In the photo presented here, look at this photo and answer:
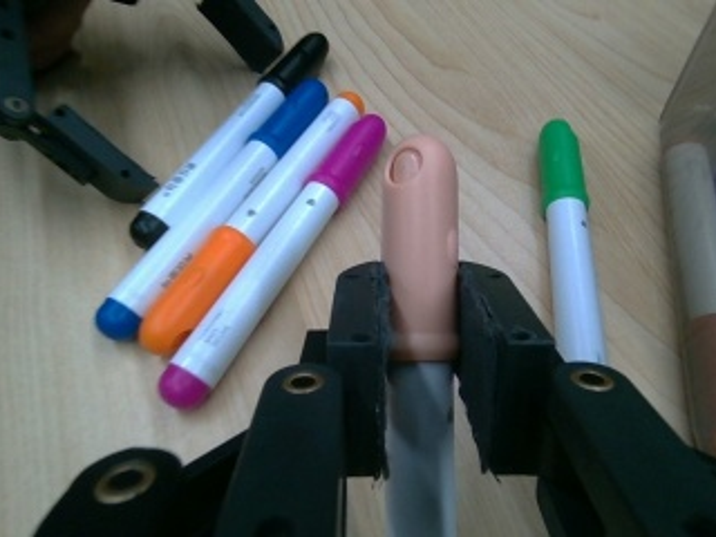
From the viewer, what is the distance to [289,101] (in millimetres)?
207

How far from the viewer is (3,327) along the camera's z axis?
168 mm

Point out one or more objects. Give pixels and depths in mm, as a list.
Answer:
- peach-capped marker (421, 224): 100 mm

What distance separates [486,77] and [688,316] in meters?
0.15

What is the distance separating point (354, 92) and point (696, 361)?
0.17 meters

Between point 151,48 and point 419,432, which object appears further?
point 151,48

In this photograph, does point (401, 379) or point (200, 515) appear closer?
point (200, 515)

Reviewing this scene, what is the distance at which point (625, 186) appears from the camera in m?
0.20

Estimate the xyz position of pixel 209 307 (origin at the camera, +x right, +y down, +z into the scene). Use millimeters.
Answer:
(-47, 12, 156)

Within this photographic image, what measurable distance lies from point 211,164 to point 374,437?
0.472 feet

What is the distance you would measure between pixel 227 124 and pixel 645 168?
178 millimetres

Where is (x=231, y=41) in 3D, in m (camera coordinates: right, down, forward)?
(-0.059, -0.108, 0.232)

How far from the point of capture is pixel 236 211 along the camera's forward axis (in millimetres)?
176

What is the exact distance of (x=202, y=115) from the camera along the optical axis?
22.6cm

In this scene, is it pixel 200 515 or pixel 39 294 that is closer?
pixel 200 515

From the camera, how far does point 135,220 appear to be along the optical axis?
0.574 ft

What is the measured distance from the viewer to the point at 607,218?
0.19 metres

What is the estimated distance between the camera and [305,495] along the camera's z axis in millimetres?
51
